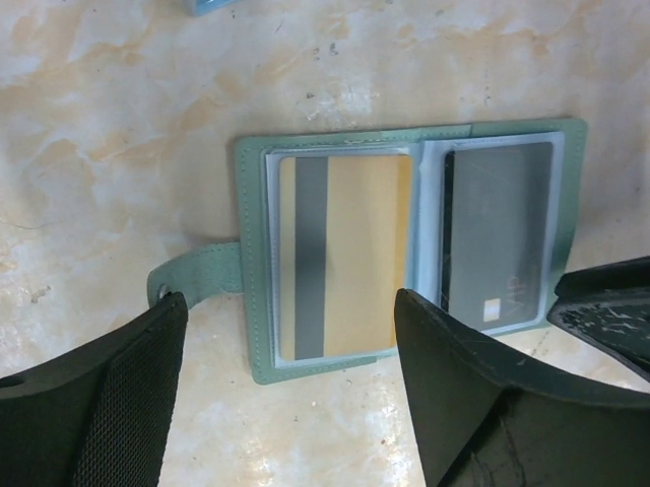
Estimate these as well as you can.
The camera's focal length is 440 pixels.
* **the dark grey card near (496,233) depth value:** 207 mm
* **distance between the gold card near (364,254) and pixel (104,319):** 108 mm
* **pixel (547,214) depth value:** 214 mm
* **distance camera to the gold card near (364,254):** 186 mm
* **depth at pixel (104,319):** 165 mm
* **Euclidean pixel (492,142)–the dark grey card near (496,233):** 42 mm
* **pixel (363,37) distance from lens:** 169 mm
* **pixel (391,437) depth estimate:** 230 mm
